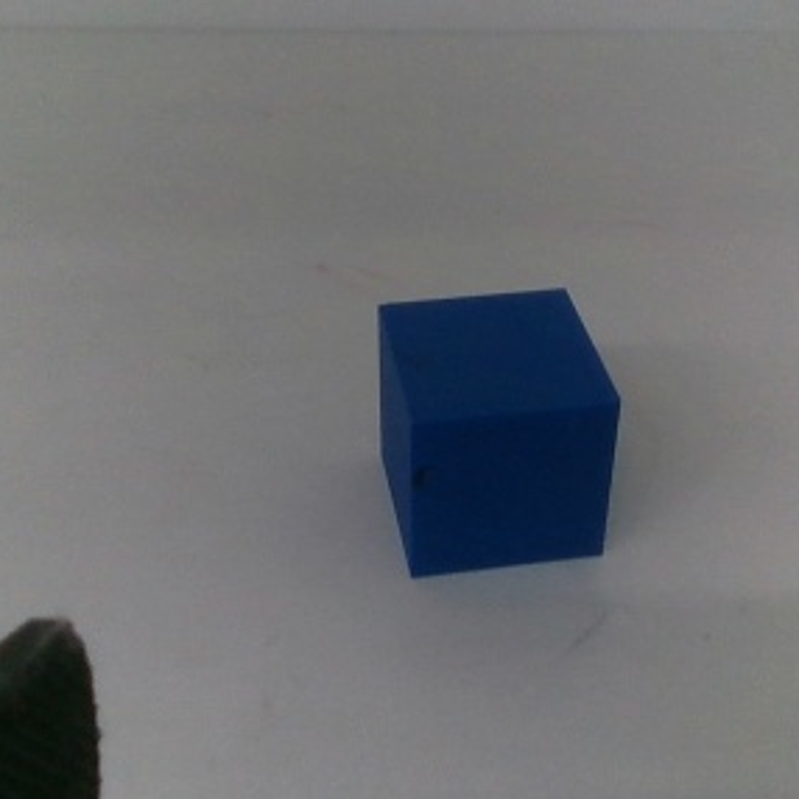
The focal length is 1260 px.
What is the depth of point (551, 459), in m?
0.295
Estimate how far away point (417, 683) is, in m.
0.286
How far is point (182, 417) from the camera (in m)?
0.368
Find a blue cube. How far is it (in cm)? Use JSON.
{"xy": [490, 434], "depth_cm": 28.8}
